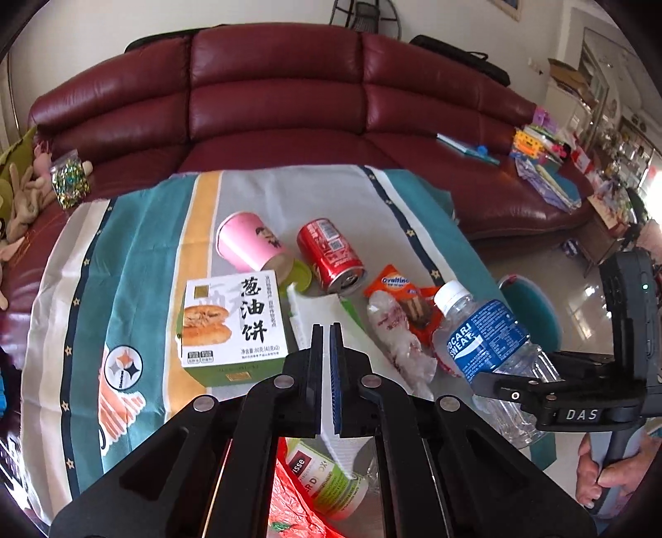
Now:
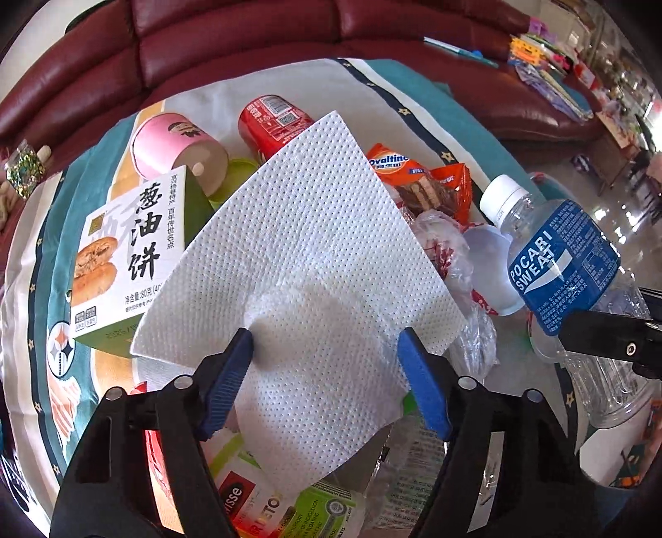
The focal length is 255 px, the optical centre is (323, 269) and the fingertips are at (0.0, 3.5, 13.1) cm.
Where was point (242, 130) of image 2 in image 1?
[299, 239]
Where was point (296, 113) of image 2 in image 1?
[342, 241]
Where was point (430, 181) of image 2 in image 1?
[419, 299]
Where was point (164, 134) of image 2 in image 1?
[254, 237]
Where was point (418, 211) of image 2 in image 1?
[409, 318]
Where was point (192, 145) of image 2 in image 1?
[277, 254]
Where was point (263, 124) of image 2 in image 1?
[319, 245]
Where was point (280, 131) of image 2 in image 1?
[331, 255]
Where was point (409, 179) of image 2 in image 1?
[407, 296]
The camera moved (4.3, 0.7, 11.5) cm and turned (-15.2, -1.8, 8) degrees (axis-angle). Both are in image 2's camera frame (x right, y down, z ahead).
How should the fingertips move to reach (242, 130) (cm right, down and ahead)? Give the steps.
Same point in image 1: (299, 239)
Lens distortion: too large to triangulate
Depth by eye ~ 19.4 cm
Right of the camera ~ -7.2 cm
Down from the camera ~ -12.4 cm
From the fingertips = (right, down, depth) - fingertips = (-7.2, -12.4, 19.4) - (0.0, 3.5, 13.1) = (-7.2, -15.9, 6.3) cm
Between the fingers? no
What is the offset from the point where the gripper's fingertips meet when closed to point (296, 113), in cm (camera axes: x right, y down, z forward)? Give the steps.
Same point in image 1: (342, 241)
Lens distortion: too large to triangulate
Depth by eye ~ 17.7 cm
Right of the camera ~ -2.2 cm
Down from the camera ~ -12.5 cm
From the fingertips = (right, down, depth) - fingertips = (-2.2, -12.5, 17.7) - (0.0, 3.5, 13.1) = (-2.2, -16.0, 4.6) cm
Between the fingers? no
